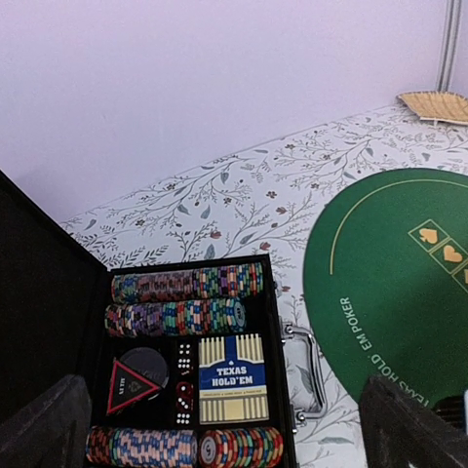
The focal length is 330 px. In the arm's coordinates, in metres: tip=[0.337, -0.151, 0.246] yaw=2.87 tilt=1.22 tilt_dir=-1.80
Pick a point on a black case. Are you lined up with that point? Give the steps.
Black case: at (13, 297)
Where the gripper would land, going straight down: (249, 457)
Error right in the picture ≈ -0.217 m
Error up in the picture ≈ 0.115 m
Picture right, in the arm's axes = (cos(yaw), sin(yaw)) = (cos(2.87), sin(2.87)) = (-0.963, 0.268)
Picture up, in the arm's axes = (-sin(yaw), cos(yaw)) = (-0.268, -0.963)
Move = error right · picture right + error up · picture up = -0.217 · (-0.963, 0.268) + 0.115 · (-0.268, -0.963) = (0.178, -0.169) m
New position = tip + move = (0.337, -0.151) + (0.178, -0.169) = (0.515, -0.320) m
Distance to move = √(0.178² + (-0.169)²) = 0.245 m
Lined up (within 0.02 m)? 0.245 ≥ 0.02, so no
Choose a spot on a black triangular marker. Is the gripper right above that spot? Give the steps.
Black triangular marker: at (130, 387)
Where the gripper would land, going straight down: (249, 457)
Error right in the picture ≈ -0.121 m
Error up in the picture ≈ 0.071 m
Picture right, in the arm's axes = (cos(yaw), sin(yaw)) = (cos(2.87), sin(2.87)) = (-0.963, 0.268)
Picture up, in the arm's axes = (-sin(yaw), cos(yaw)) = (-0.268, -0.963)
Move = error right · picture right + error up · picture up = -0.121 · (-0.963, 0.268) + 0.071 · (-0.268, -0.963) = (0.097, -0.101) m
New position = tip + move = (0.337, -0.151) + (0.097, -0.101) = (0.434, -0.252) m
Distance to move = √(0.097² + (-0.101)²) = 0.140 m
Lined up (within 0.02 m)? 0.140 ≥ 0.02, so no
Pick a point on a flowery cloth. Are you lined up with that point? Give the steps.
Flowery cloth: at (255, 200)
Where the gripper would land, going straight down: (249, 457)
Error right in the picture ≈ 0.024 m
Error up in the picture ≈ 0.367 m
Picture right, in the arm's axes = (cos(yaw), sin(yaw)) = (cos(2.87), sin(2.87)) = (-0.963, 0.268)
Picture up, in the arm's axes = (-sin(yaw), cos(yaw)) = (-0.268, -0.963)
Move = error right · picture right + error up · picture up = 0.024 · (-0.963, 0.268) + 0.367 · (-0.268, -0.963) = (-0.121, -0.347) m
New position = tip + move = (0.337, -0.151) + (-0.121, -0.347) = (0.216, -0.498) m
Distance to move = √((-0.121)² + (-0.347)²) = 0.367 m
Lined up (within 0.02 m)? 0.367 ≥ 0.02, so no
